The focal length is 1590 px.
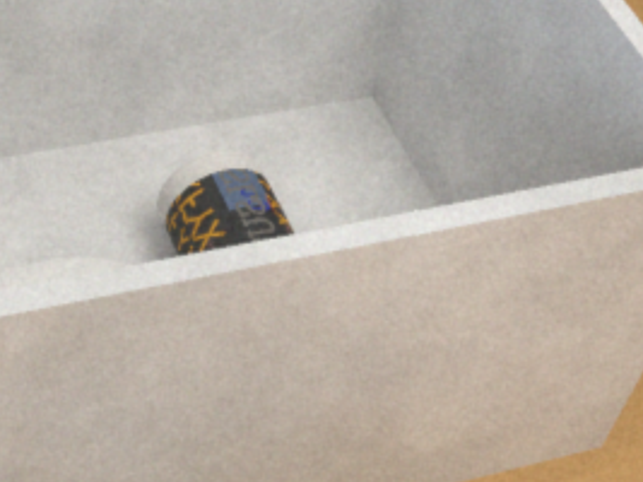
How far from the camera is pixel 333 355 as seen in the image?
0.715m

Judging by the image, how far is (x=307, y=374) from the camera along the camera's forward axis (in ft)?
2.359

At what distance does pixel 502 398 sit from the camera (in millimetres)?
808

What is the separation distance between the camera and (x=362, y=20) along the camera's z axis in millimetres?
994

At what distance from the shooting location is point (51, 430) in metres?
0.672

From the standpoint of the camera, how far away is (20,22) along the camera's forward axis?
0.881 meters

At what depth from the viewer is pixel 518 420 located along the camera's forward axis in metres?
0.833

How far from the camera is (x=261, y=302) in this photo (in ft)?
2.172

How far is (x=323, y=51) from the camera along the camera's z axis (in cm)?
100.1
